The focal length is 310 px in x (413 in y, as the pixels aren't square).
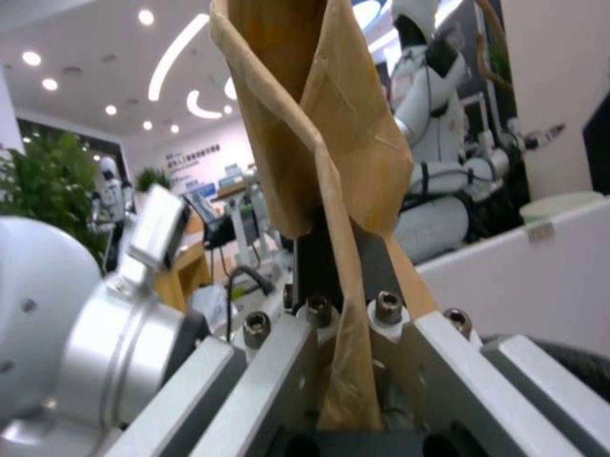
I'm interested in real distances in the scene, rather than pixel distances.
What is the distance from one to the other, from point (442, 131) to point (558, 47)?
783mm

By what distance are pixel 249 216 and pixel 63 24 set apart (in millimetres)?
2891

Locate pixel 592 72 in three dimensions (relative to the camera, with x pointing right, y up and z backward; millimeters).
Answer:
(1150, 473, -1241)

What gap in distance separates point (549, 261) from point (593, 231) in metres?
0.083

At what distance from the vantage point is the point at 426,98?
1.000 metres

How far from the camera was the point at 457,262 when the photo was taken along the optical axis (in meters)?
0.529

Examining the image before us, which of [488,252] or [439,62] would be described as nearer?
[488,252]

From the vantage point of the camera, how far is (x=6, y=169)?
2.796 meters

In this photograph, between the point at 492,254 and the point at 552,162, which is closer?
the point at 492,254

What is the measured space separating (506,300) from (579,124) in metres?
1.235

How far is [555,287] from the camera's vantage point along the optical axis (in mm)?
538

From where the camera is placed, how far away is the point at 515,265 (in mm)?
534

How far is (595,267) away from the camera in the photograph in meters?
0.537

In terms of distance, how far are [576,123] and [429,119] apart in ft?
2.707

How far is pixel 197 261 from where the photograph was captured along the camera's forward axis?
2.241 metres

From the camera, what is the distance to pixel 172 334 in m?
0.184

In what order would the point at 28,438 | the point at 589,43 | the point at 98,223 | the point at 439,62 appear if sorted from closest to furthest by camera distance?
the point at 28,438, the point at 439,62, the point at 589,43, the point at 98,223

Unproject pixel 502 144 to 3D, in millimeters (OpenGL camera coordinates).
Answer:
(655, 212, -1027)

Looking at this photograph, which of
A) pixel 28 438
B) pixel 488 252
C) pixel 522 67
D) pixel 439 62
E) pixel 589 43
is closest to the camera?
pixel 28 438

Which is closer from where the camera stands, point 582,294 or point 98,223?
point 582,294

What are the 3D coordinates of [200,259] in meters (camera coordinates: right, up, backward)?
(-0.777, -0.171, -2.288)

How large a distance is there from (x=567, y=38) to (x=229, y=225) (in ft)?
7.976

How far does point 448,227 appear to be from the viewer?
1076mm
